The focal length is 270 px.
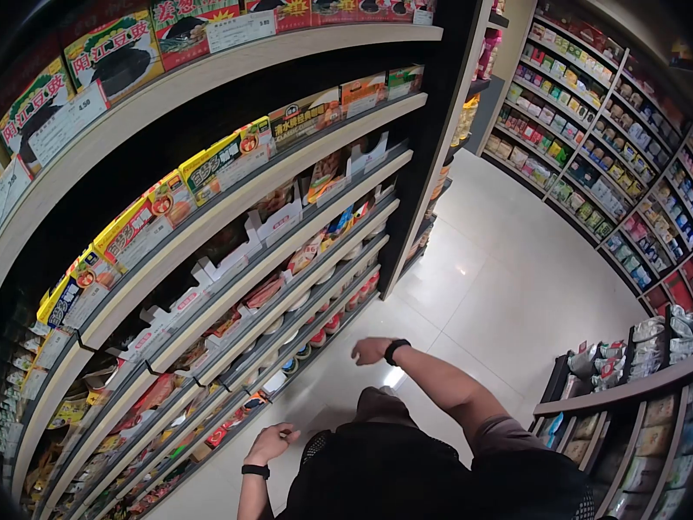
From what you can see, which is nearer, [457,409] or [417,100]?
[457,409]

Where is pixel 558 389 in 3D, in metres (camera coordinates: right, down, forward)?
(1.455, 0.873, 1.246)

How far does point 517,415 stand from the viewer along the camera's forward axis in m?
1.28

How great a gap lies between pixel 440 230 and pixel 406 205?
1315mm

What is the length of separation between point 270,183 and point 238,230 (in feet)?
0.46

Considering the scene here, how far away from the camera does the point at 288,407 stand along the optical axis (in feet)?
4.28

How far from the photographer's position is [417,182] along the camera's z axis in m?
0.86

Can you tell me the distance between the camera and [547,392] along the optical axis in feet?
4.35

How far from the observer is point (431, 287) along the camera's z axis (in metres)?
1.76

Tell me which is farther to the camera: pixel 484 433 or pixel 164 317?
pixel 164 317

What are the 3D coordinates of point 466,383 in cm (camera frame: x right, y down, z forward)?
(21.0, 21.4, 39.9)

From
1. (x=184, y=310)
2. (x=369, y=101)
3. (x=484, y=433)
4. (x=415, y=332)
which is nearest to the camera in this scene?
(x=484, y=433)

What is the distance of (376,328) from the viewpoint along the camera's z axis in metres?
1.53

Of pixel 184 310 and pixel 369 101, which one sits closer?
pixel 184 310

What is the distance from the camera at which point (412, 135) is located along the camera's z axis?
28.62 inches

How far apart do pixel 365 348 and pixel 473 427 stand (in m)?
0.35

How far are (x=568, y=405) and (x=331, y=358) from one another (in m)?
1.55

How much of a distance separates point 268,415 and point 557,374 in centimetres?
193.6

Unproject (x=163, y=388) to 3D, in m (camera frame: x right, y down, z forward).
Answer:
(-0.439, 0.302, 0.476)

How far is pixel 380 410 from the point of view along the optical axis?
574 mm

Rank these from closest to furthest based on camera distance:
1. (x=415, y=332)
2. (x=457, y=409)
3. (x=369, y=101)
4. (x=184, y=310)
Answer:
(x=457, y=409) → (x=184, y=310) → (x=369, y=101) → (x=415, y=332)

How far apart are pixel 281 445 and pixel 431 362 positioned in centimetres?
38.8

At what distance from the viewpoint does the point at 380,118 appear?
51.9cm
